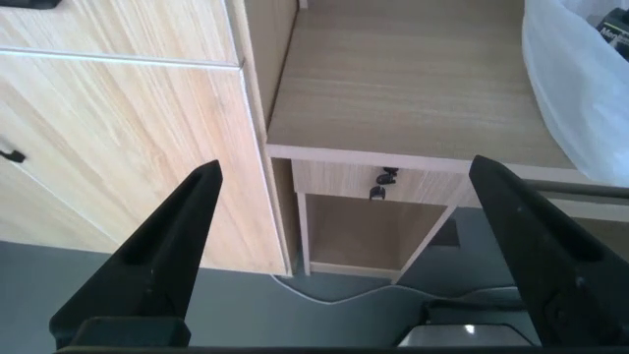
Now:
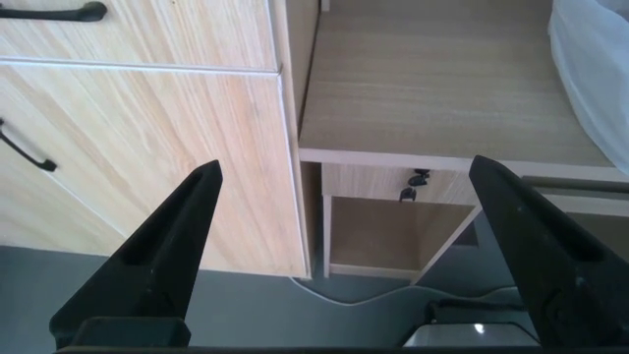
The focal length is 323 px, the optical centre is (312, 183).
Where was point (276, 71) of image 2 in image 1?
[238, 65]
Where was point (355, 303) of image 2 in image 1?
[335, 301]
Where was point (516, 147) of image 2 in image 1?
[483, 147]
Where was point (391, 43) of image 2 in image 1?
[367, 42]
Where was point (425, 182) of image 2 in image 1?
[393, 180]
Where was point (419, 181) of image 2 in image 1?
[387, 179]
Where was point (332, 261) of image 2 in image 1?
[312, 259]
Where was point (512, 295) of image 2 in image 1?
[492, 296]
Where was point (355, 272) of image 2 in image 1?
[336, 271]
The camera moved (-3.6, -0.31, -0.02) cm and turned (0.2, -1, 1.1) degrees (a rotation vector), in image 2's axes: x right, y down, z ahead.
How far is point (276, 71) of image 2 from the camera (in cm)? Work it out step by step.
In image 1: (238, 65)
Lens distortion: small
With the camera's turn undone = (238, 65) rotated by (-0.2, 1, -1.1) degrees = (242, 68)
Disparity in x = 242 - 276 = -34 px
Pixels from centre = 242 - 312 = -70 px
Depth = (focal length * move right - pixels from centre * move ahead) / disparity = (323 * (-3.6) - (-70) * (-0.02)) / (-34) = (-1162.8 - 1.4) / (-34) = -1164.2 / (-34) = 34.2 cm
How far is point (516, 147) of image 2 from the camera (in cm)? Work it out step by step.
In image 1: (483, 147)
Lens distortion: small
With the camera's turn undone = (483, 147) rotated by (-0.2, 1, -1.1) degrees = (489, 144)
Disparity in x = 489 - 516 = -27 px
Pixels from centre = 489 - 312 = 177 px
Depth = (focal length * move right - pixels from centre * move ahead) / disparity = (323 * (-3.6) - 177 * (-0.02)) / (-27) = (-1162.8 - (-3.54)) / (-27) = -1159.26 / (-27) = 42.9 cm
